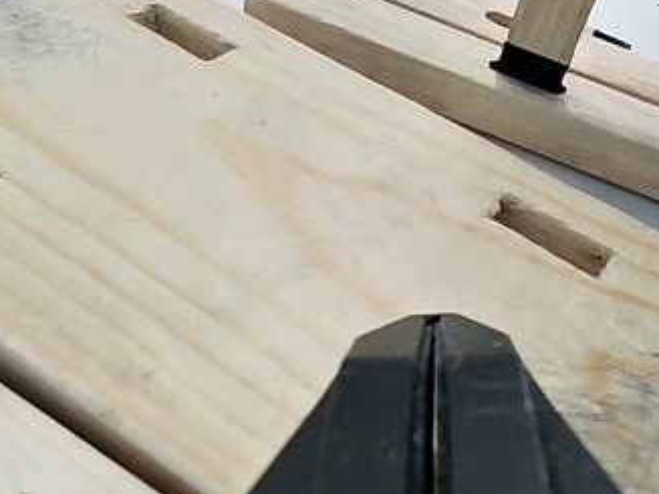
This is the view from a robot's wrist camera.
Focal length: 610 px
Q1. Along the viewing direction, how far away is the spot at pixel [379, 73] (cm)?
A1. 23.2

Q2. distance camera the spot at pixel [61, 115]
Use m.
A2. 0.179

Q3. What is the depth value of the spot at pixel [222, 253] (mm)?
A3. 152

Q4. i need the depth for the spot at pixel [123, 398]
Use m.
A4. 0.125

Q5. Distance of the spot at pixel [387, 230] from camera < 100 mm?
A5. No

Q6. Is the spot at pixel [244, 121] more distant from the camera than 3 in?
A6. Yes

